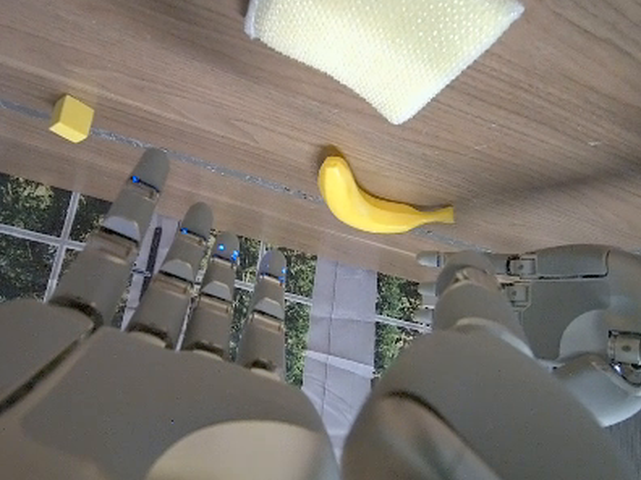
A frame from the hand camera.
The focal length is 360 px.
distance from camera to the sponge near x=382, y=29: 177 millimetres
depth reading for the toy banana near x=377, y=204: 407 millimetres
closer to viewer pixel x=25, y=68 vs pixel x=63, y=222: Pixel x=25, y=68
farther target (pixel x=552, y=60, pixel x=386, y=252): Pixel x=386, y=252
measured distance the toy banana near x=377, y=204 to the sponge near x=382, y=29: 238 millimetres
distance from pixel x=386, y=252 to pixel x=63, y=222: 534 millimetres
depth at pixel x=392, y=62: 191 millimetres
pixel x=439, y=67 ↔ pixel x=25, y=68 distance: 298 millimetres
